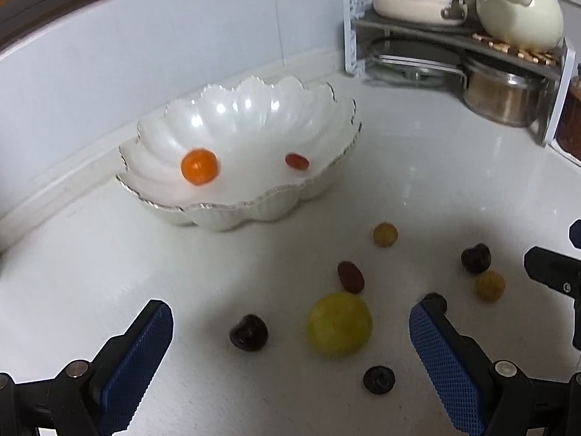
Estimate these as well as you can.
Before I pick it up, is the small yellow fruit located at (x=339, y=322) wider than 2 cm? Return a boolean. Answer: True
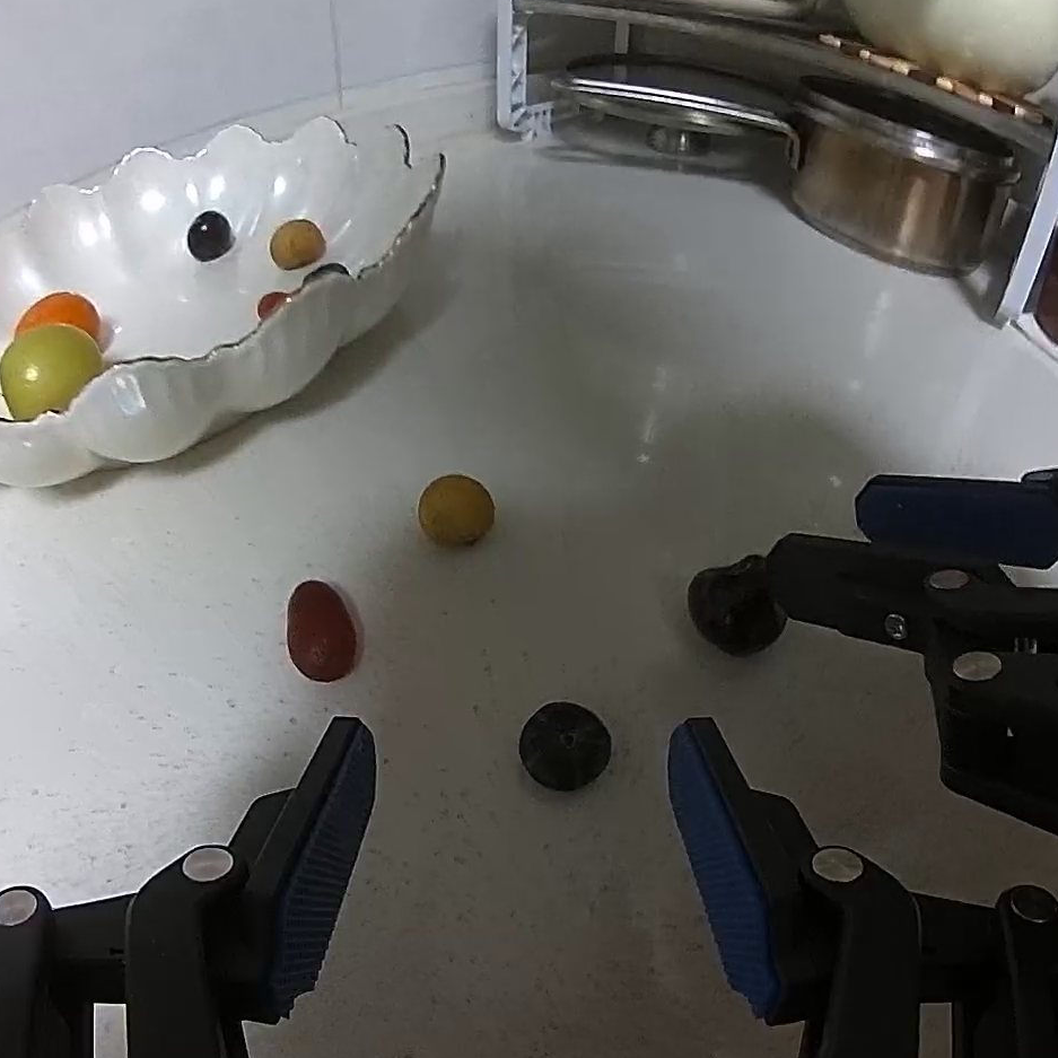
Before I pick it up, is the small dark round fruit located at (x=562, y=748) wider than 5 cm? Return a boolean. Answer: False
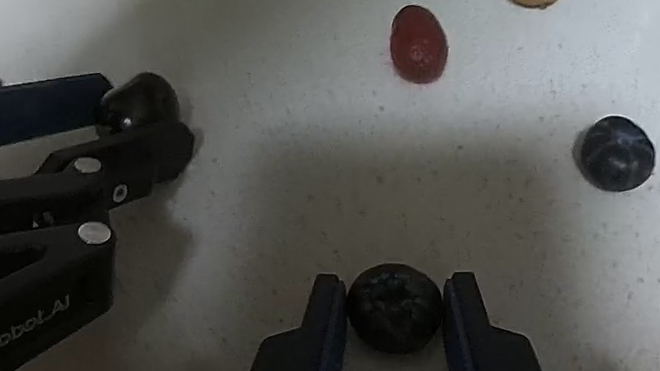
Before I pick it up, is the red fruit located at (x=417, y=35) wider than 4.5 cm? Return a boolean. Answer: False
